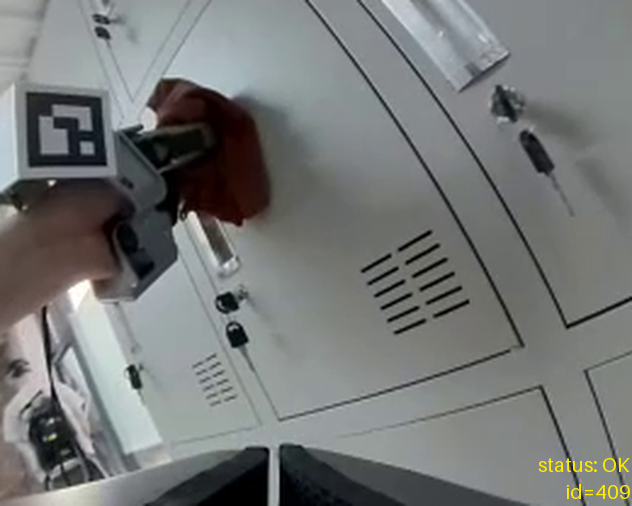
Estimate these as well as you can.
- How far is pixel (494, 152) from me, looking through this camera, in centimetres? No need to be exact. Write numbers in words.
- twenty-three centimetres
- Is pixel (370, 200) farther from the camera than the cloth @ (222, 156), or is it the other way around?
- the cloth @ (222, 156)
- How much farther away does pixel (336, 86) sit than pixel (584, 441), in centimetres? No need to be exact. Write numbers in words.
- seven centimetres
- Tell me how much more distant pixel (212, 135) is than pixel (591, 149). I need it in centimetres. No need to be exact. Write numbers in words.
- twelve centimetres
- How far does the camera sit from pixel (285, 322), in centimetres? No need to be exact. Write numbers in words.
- thirty-four centimetres
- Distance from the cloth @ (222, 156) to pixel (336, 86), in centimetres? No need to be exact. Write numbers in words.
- twelve centimetres
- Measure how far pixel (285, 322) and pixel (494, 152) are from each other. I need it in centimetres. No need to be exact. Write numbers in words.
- twenty-three centimetres
